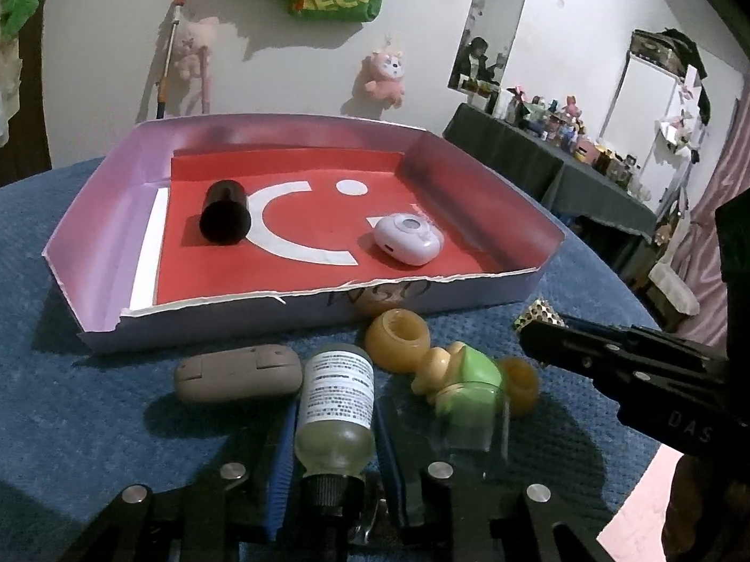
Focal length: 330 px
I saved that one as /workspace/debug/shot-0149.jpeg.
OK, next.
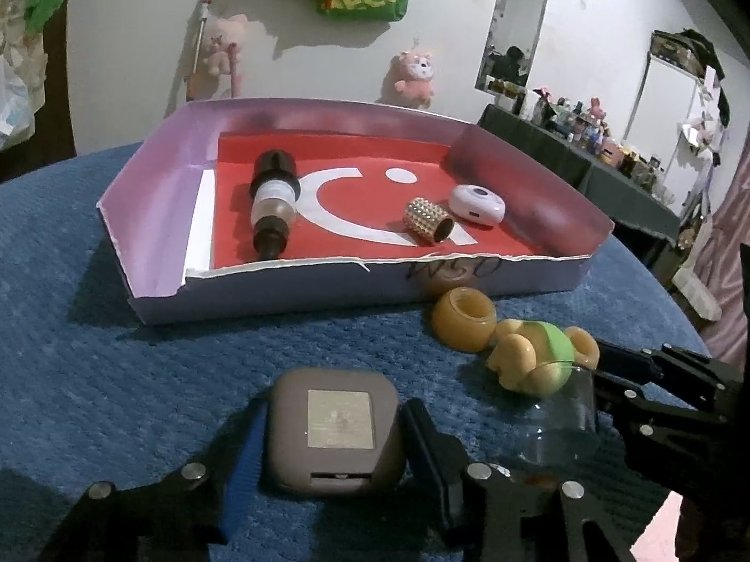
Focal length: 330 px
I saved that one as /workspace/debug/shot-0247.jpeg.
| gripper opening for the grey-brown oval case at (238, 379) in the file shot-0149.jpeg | 0.019 m |
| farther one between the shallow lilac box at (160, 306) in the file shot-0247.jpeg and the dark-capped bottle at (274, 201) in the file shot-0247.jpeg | The dark-capped bottle |
